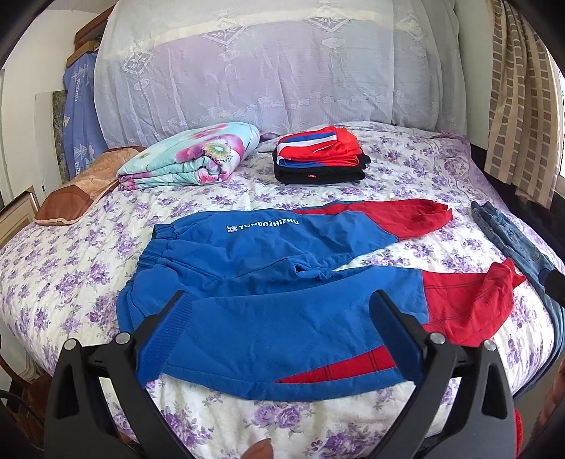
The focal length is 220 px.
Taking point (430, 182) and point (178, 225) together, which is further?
point (430, 182)

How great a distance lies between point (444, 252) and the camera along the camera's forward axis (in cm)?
31.9

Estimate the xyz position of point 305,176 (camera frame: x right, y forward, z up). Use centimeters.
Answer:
(6.8, 55.9, 14.9)

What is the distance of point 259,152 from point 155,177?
0.42 m

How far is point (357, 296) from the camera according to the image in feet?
0.79

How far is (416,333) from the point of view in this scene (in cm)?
6.9

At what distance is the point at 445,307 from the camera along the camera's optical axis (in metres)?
0.21

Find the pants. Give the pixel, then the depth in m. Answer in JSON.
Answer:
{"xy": [268, 282], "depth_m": 0.259}

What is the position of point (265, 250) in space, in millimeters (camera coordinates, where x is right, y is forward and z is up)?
(-24, 341, -29)

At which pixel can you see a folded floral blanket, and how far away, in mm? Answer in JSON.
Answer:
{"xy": [191, 159], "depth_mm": 566}

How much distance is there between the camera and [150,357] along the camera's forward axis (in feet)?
0.20

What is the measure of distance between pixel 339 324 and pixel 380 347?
0.05 meters

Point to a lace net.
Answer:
(268, 64)

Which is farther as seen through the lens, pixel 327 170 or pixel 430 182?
pixel 430 182

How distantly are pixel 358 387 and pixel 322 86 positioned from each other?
950mm

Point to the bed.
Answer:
(71, 275)

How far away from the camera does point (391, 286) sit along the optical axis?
25.2cm

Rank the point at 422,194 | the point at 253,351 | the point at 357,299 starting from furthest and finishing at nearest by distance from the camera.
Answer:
the point at 422,194 → the point at 357,299 → the point at 253,351

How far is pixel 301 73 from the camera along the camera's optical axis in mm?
723

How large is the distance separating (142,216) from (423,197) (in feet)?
2.40

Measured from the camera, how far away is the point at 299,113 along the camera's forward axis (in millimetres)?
826
